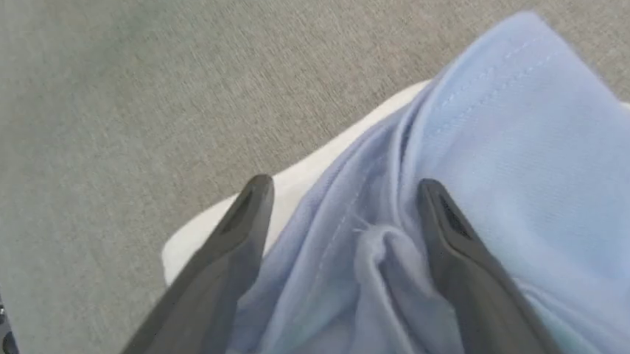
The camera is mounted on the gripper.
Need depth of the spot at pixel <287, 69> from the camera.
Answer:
Roughly 16.4 centimetres from the viewpoint.
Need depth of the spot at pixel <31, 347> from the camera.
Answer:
Roughly 16.7 centimetres from the viewpoint.
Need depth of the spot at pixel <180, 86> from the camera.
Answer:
Roughly 17.3 centimetres from the viewpoint.
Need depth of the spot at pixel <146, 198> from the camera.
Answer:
Roughly 16.5 centimetres from the viewpoint.
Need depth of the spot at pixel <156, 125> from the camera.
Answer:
Roughly 17.1 centimetres from the viewpoint.
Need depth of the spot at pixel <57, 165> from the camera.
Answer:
Roughly 18.0 centimetres from the viewpoint.
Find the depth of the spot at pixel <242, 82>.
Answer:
Its depth is about 16.7 centimetres.
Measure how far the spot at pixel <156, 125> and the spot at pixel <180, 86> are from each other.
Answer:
About 2.1 centimetres, straight-line.
